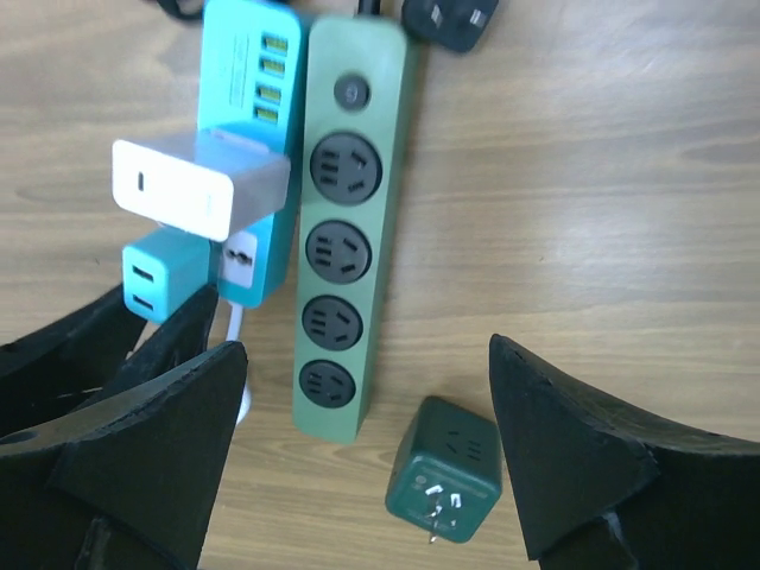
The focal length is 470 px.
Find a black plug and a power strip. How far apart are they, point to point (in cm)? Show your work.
Black plug: at (453, 24), depth ≈ 19.5 cm
Power strip: at (362, 56), depth ≈ 20.6 cm
Gap in the image plane ≈ 3.9 cm
Depth gap = 20.6 - 19.5 = 1.1 cm
Distance = √(gap in the image plane² + depth gap²) = √(3.9² + 1.1²) = 4.1 cm
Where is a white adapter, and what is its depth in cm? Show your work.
Position in the image: (209, 183)
Edge pixels: (113, 151), (282, 207)
Size in pixels = √((282 - 113)² + (207 - 151)²) = 178 px
True size ≈ 7.6 cm
Distance from the camera = focal length × true size / size in pixels = 470 × 7.6 / 178 = 20.1 cm
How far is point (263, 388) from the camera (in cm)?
34.8
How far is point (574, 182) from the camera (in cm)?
23.5
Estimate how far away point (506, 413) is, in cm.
12.7
